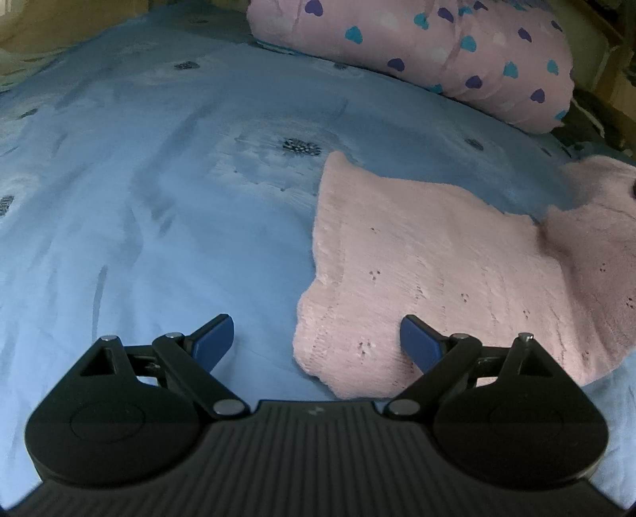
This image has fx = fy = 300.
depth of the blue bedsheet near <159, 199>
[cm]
24.3 cm
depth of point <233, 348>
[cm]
17.4 cm
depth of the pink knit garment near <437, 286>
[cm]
19.3 cm
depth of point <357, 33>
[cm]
52.1 cm
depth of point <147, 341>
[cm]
16.4 cm
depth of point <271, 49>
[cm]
62.4 cm
